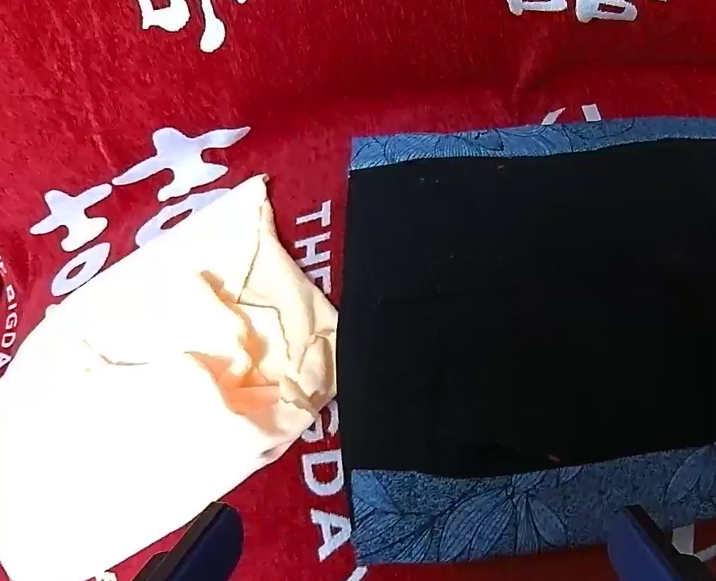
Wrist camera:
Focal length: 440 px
Q: How far back from the lens is pixel (x=229, y=439), in cm? Reply in plain English.
A: The depth is 29.8 cm.
Q: Which is the more faraway one, pixel (x=421, y=250) or pixel (x=55, y=404)? Reply in plain English.
A: Probably pixel (x=55, y=404).
Q: Ranking pixel (x=285, y=471) and pixel (x=572, y=74) by distance from the camera, which comes out farther? Reply in plain English.
A: Probably pixel (x=572, y=74).
Q: In this picture, how far from the camera is pixel (x=709, y=529), in cm? Reply in plain English.
A: Depth: 20.4 cm.
Q: pixel (x=579, y=247) further than 10 cm from cam
Yes or no?
A: yes
